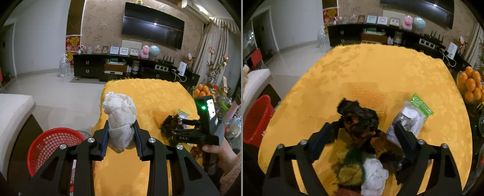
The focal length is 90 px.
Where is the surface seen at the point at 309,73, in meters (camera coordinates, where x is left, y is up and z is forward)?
(0.179, 0.089, 0.270)

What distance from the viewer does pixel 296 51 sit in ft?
5.090

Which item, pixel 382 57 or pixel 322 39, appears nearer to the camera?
pixel 382 57

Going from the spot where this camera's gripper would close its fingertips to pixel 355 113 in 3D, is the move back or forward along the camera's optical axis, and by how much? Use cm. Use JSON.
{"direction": "back", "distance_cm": 2.1}

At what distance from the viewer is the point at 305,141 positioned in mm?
66

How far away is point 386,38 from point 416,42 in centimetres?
40.5

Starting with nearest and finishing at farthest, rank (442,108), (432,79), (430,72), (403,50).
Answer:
(442,108)
(432,79)
(430,72)
(403,50)

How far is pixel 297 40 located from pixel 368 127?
2915 mm

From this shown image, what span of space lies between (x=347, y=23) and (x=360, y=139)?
1451mm

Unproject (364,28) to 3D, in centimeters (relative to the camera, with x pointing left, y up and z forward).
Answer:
(-2.3, 98.4, 100.9)

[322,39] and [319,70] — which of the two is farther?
[322,39]

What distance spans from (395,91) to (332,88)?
0.513ft

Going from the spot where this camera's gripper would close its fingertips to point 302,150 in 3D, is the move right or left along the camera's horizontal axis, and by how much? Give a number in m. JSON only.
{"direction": "left", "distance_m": 0.049}

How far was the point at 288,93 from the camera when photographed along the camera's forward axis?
0.700 feet

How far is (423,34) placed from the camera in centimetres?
83.8

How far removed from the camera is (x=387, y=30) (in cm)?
100.2

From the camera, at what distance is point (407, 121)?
13.4 cm

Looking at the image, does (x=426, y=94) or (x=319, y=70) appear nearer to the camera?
(x=426, y=94)

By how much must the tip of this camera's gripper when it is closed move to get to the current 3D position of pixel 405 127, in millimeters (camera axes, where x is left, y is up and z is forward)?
(-67, -7, 2)

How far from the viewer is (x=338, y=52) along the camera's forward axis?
35.7 cm

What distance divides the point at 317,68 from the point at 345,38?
3.752 feet

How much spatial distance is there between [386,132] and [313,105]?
0.165 m

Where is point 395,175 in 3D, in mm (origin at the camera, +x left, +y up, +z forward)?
(-46, -105, 91)

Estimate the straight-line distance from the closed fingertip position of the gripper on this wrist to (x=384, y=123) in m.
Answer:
0.057

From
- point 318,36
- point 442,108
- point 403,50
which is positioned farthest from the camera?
point 318,36

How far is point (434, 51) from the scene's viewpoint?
0.821 m

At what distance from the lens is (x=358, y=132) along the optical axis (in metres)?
0.106
